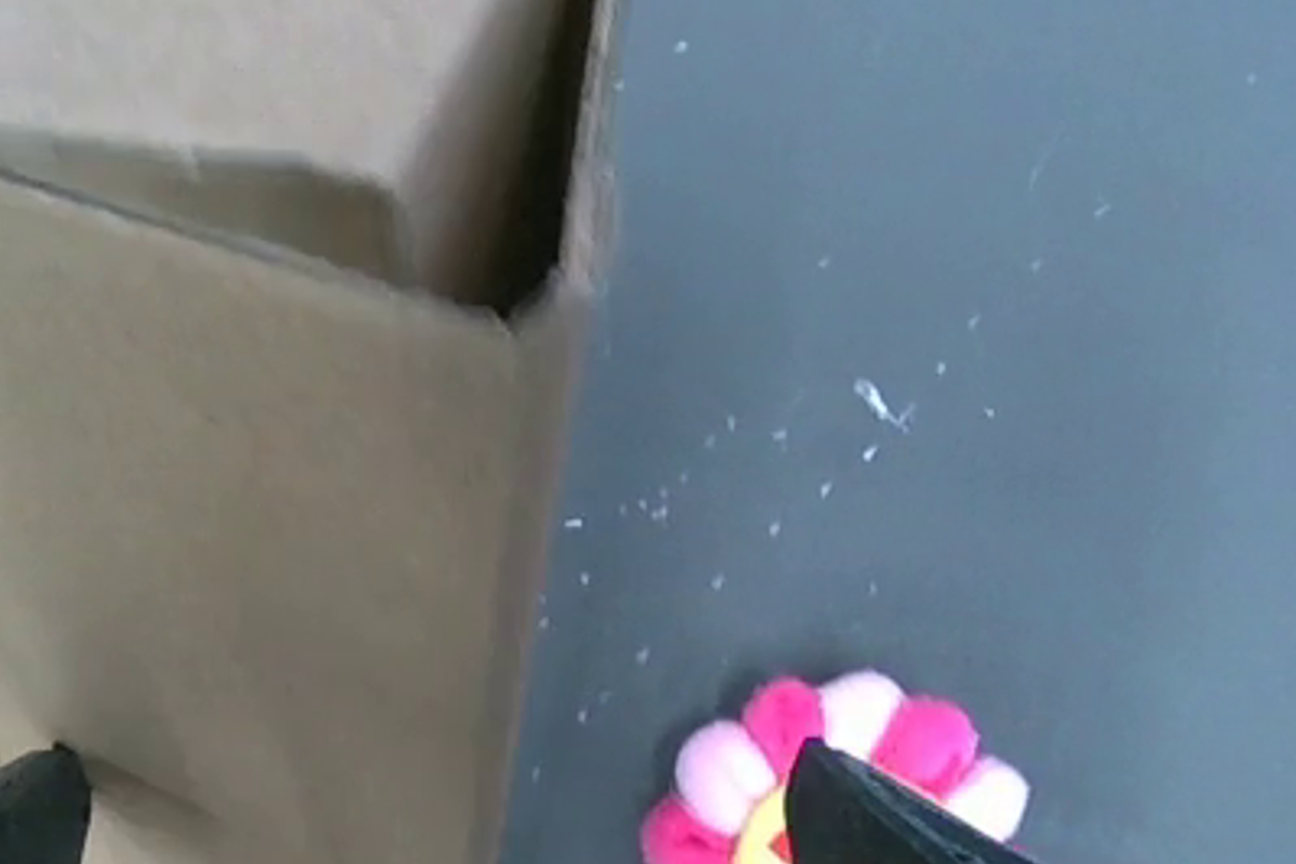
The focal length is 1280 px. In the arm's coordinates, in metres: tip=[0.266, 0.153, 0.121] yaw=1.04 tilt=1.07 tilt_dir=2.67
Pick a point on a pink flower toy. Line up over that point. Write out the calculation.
Pink flower toy: pixel (693, 842)
Going straight down, the gripper lands at: (496, 806)
Error right in the picture ≈ 0.038 m
Error up in the picture ≈ -0.007 m
Picture right, in the arm's axes = (cos(yaw), sin(yaw)) = (cos(1.04), sin(1.04)) = (0.506, 0.862)
Picture up, in the arm's axes = (-sin(yaw), cos(yaw)) = (-0.862, 0.506)
Move = error right × picture right + error up × picture up = 0.038 × (0.506, 0.862) + (-0.007) × (-0.862, 0.506) = (0.025, 0.029) m
New position = tip + move = (0.266, 0.153) + (0.025, 0.029) = (0.291, 0.182) m
Length of the move = √(0.025² + 0.029²) = 0.038 m
Already lined up (within 0.02 m)? 0.038 ≥ 0.02, so no
